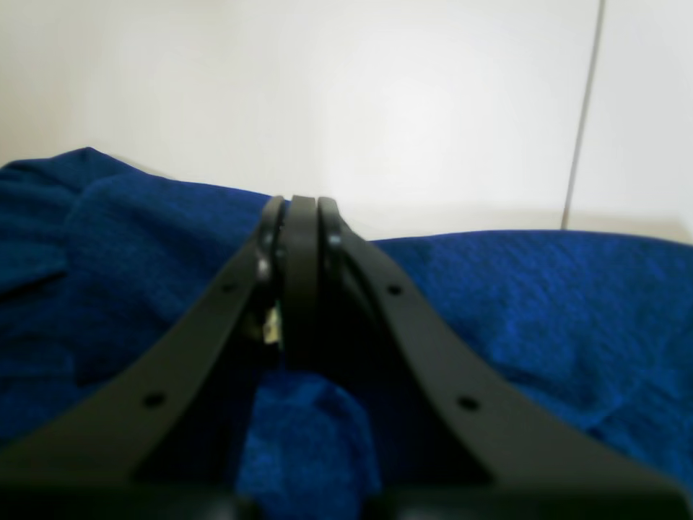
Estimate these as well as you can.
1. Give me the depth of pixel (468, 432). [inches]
2.1 inches
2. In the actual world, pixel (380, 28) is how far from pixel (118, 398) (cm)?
14.9 centimeters
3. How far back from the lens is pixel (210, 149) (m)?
0.160 meters
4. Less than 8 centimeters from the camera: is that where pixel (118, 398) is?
Yes
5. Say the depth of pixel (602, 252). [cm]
15.2 centimeters
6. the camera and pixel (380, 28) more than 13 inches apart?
No
